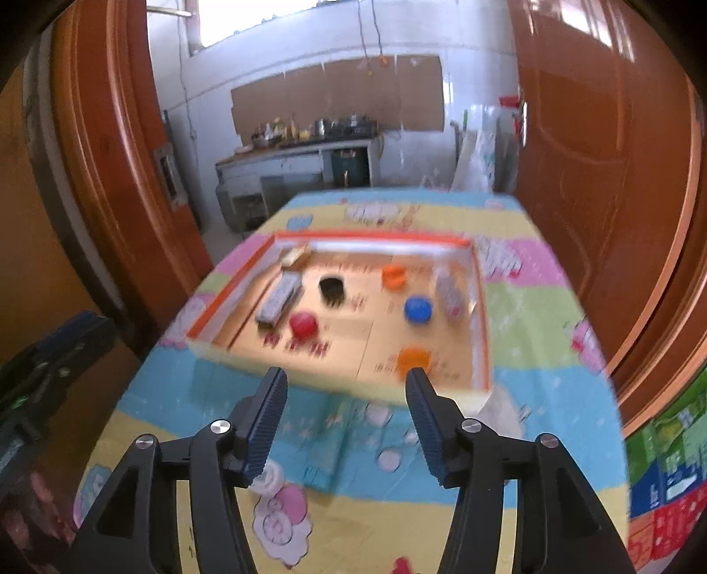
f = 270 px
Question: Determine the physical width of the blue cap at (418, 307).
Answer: The blue cap at (418, 307): about 3.0 cm.

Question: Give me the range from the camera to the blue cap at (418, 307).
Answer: The camera is 27.1 cm from the blue cap at (418, 307).

